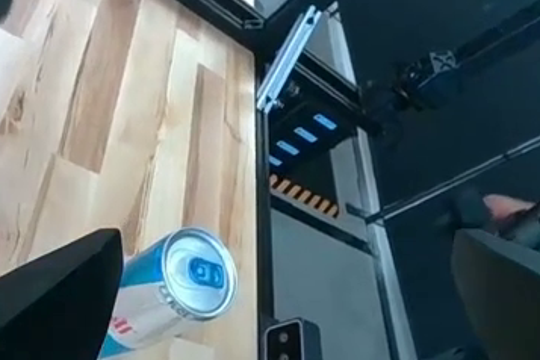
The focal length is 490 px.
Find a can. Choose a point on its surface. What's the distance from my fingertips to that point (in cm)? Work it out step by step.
Where the fingertips would meet: pixel (295, 253), depth: about 11.0 cm
Can: pixel (177, 289), depth: about 26.1 cm
Forward = object depth - fingertip depth = 26.1 - 11.0 = 15.1 cm
Right of the fingertips: about -4.8 cm
Down from the fingertips: about 4.6 cm
Distance = sqrt(forward^2 + right^2 + down^2) = sqrt(15.1^2 + (-4.8)^2 + 4.6^2) = 16.5 cm
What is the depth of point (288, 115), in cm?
76.4
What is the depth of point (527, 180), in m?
2.01
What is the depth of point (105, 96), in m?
0.47
